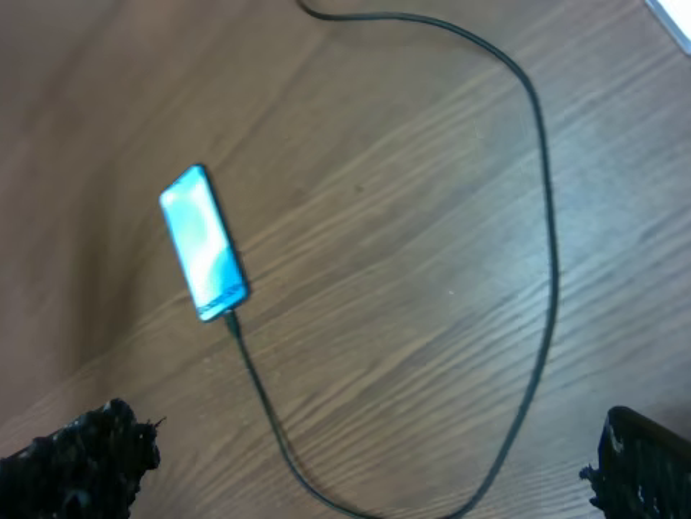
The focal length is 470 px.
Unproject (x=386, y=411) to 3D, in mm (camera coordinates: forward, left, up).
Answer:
(398, -36, -130)

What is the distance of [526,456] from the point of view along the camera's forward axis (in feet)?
1.09

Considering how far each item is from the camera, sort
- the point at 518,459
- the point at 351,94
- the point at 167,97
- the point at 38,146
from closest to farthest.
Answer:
1. the point at 518,459
2. the point at 351,94
3. the point at 167,97
4. the point at 38,146

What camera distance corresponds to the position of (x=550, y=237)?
32.4cm

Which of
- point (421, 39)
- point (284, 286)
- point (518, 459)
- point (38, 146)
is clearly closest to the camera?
point (518, 459)

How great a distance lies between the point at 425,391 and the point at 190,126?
1.259ft

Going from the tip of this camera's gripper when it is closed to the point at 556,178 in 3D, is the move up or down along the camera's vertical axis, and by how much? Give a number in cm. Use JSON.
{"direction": "up", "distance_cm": 9.2}

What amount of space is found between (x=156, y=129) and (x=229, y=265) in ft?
0.69

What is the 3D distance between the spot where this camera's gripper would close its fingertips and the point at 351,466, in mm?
356

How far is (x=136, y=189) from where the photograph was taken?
1.936 ft

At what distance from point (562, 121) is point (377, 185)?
0.503ft

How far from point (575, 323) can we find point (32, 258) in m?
0.76

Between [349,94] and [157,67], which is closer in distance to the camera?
[349,94]

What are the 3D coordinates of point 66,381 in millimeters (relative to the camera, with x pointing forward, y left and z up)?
(679, 390, -171)

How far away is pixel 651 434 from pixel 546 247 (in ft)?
0.88

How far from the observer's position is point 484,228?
35.1cm

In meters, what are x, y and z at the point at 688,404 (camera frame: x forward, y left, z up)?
(0.278, -0.216, -0.091)

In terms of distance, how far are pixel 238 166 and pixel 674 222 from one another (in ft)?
1.28

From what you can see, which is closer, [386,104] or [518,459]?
[518,459]

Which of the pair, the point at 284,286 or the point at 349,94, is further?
the point at 284,286

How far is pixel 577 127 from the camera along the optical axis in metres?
0.31

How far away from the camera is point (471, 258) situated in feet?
1.17

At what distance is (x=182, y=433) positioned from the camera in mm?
544

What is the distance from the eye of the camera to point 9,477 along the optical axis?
0.07 metres

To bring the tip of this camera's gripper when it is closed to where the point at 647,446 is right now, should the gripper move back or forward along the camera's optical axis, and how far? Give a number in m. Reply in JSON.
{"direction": "back", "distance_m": 0.019}

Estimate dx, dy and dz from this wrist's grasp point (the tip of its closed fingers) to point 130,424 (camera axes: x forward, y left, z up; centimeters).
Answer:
(-0.3, 4.7, 0.3)

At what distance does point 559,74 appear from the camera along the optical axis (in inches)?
12.58
